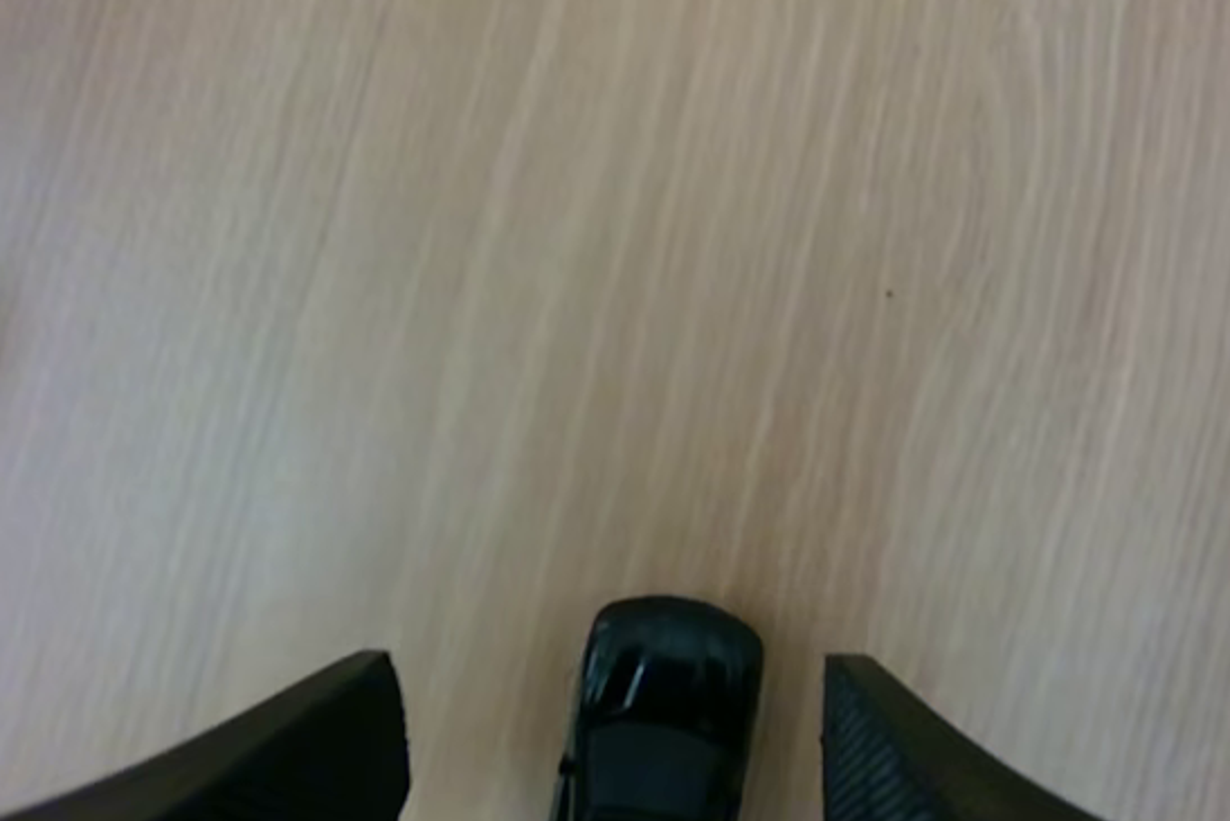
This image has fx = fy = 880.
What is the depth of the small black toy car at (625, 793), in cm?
13.1
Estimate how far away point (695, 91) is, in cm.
15.1
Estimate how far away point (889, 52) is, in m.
0.15
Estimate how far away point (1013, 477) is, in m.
0.14
